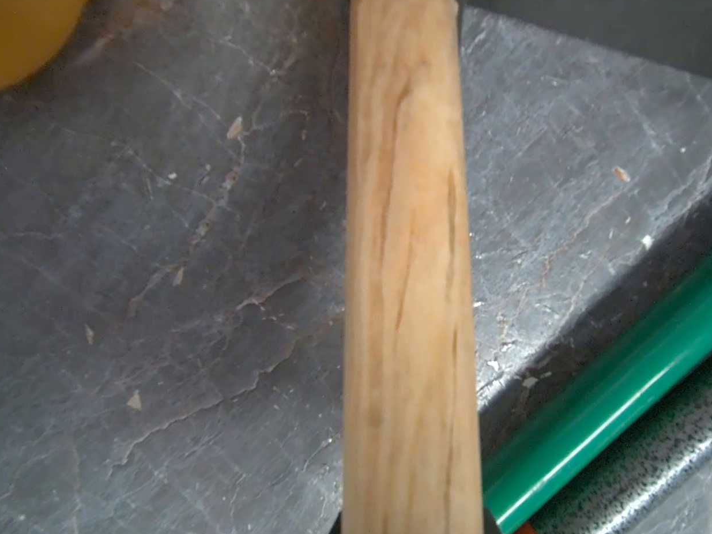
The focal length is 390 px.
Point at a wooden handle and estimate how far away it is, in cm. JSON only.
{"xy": [411, 532], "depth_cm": 6.0}
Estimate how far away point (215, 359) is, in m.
0.129
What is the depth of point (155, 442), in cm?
13.1
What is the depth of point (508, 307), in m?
0.139
